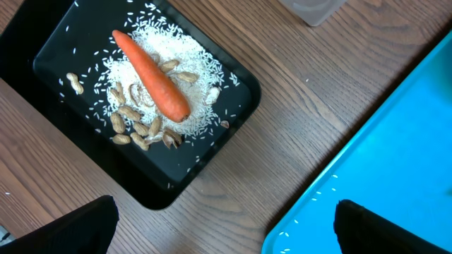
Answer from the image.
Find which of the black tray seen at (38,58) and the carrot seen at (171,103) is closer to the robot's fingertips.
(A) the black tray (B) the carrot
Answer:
B
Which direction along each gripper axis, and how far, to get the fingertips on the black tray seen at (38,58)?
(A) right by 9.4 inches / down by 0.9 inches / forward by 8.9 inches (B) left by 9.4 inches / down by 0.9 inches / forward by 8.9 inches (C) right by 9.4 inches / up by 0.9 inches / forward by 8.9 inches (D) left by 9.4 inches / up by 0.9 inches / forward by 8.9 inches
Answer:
D
